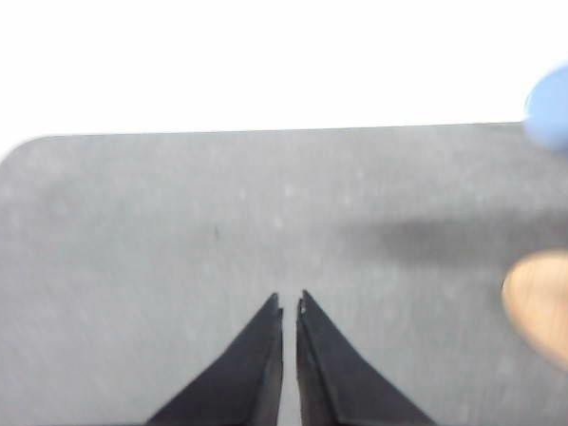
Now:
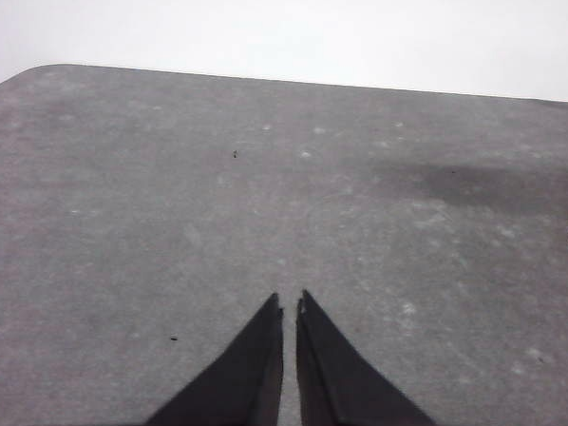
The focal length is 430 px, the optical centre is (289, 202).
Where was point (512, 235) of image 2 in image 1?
[453, 296]
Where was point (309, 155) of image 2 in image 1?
[281, 222]
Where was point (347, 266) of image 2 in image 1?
hidden
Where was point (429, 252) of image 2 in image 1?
[384, 324]
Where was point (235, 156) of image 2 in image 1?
[216, 232]
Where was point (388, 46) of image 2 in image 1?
[345, 92]
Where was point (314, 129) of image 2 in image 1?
[285, 191]
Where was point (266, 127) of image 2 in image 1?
[242, 195]
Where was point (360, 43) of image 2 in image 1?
[320, 92]
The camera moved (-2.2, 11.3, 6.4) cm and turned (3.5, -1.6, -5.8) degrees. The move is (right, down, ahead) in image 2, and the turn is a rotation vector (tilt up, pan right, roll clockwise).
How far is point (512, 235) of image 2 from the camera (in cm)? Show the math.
Match in image 1: (453, 296)
Lens distortion: small
Corrected for the turn = (453, 296) rotated by (-3.5, 1.6, 5.8) degrees = (458, 342)
Parallax in y = 342 - 235 = 107 px
Pixels from centre = 342 - 202 = 140 px
Depth = (focal length * move down - pixels from centre * move ahead) / parallax = (430 * 11.3 - 140 * 6.4) / 107 = (4859 - 896) / 107 = 3963 / 107 = 37.0 cm
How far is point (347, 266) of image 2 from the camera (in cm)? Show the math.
Match in image 1: hidden, so can't triangulate
Depth: about 32.4 cm
